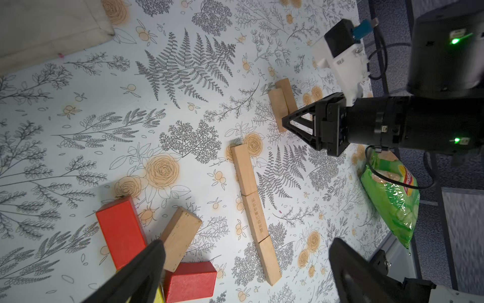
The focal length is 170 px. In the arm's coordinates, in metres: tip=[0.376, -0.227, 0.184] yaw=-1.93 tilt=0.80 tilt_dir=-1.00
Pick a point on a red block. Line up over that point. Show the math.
Red block: pixel (120, 224)
Going straight down, the gripper lands at: (184, 206)
Gap right in the picture ≈ -0.067 m
Gap up in the picture ≈ -0.009 m
Picture right, in the arm's axes = (cos(yaw), sin(yaw)) = (cos(-1.93), sin(-1.93)) = (-0.352, -0.936)
Picture up, in the arm's axes = (-sin(yaw), cos(yaw)) = (0.936, -0.352)
Move = gap right × picture right + gap up × picture up = -0.067 × (-0.352, -0.936) + (-0.009) × (0.936, -0.352) = (0.015, 0.066) m
Target = tip + move = (0.376, -0.227) + (0.015, 0.066) = (0.391, -0.161) m
Length of the move = √(0.015² + 0.066²) = 0.068 m
Lined up to begin with (within 0.02 m)? 0.068 ≥ 0.02, so no
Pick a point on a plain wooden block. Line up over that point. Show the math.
Plain wooden block: pixel (241, 156)
Going straight down, the gripper lands at: (184, 206)
Gap right in the picture ≈ 0.081 m
Gap up in the picture ≈ 0.066 m
Picture right, in the arm's axes = (cos(yaw), sin(yaw)) = (cos(-1.93), sin(-1.93)) = (-0.352, -0.936)
Picture up, in the arm's axes = (-sin(yaw), cos(yaw)) = (0.936, -0.352)
Move = gap right × picture right + gap up × picture up = 0.081 × (-0.352, -0.936) + 0.066 × (0.936, -0.352) = (0.033, -0.099) m
Target = tip + move = (0.376, -0.227) + (0.033, -0.099) = (0.409, -0.326) m
Length of the move = √(0.033² + (-0.099)²) = 0.104 m
Lined up to begin with (within 0.02 m)? 0.104 ≥ 0.02, so no
